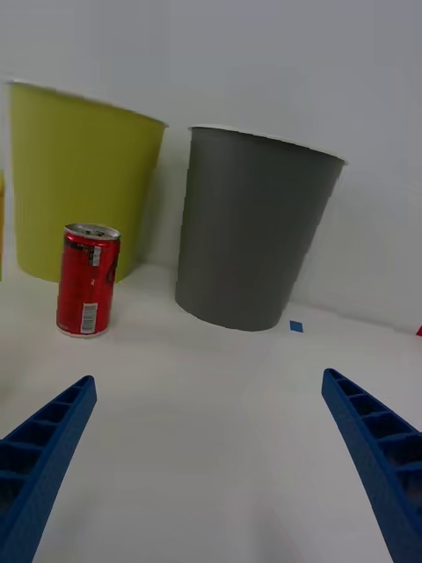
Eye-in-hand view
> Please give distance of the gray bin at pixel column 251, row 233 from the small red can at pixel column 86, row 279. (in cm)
Close to 18.6 cm.
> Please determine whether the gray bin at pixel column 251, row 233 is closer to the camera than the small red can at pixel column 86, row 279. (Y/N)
N
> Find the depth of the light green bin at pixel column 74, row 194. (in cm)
I'd estimate 41.5 cm.
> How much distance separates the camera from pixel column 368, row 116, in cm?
Close to 49.0 cm.
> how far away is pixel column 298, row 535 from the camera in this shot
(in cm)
It's 19.8 cm away.
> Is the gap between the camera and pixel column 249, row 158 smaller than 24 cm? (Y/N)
N
